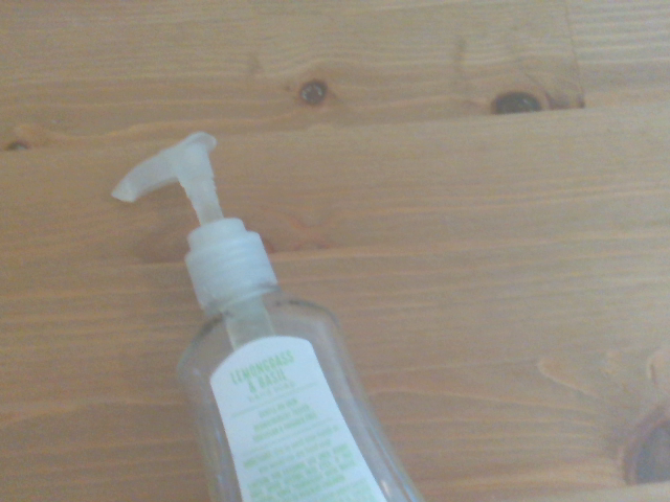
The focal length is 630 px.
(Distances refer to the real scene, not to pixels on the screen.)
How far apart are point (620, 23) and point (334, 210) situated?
135mm

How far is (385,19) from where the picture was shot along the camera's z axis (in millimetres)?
243

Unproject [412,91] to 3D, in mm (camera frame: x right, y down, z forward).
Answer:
(30, -62, 237)

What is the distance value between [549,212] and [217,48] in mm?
135

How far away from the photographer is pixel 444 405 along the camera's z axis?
21.0 cm

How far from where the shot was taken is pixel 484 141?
0.231 metres

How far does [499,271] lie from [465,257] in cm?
1.3

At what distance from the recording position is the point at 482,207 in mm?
226

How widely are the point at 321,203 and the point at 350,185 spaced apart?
0.012m

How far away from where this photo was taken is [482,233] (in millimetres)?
224

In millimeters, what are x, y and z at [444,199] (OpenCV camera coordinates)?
(40, -21, 226)

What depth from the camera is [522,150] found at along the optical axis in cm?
23.1

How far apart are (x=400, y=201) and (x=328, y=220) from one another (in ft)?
0.088

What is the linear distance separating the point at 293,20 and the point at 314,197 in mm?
71

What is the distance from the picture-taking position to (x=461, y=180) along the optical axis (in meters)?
0.228

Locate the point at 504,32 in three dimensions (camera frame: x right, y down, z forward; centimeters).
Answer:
(6.6, -8.6, 24.4)

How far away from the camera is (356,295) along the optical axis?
217 mm

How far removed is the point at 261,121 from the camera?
232mm
